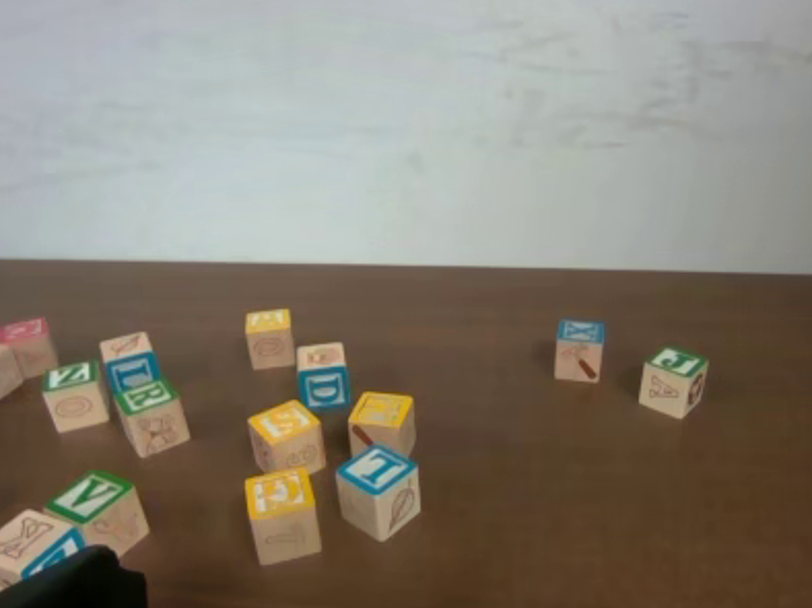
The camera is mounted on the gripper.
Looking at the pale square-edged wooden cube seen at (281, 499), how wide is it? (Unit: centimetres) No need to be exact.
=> It measures about 3 cm.
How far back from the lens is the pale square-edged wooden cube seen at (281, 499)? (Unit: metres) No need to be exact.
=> Estimated at 0.31 m.
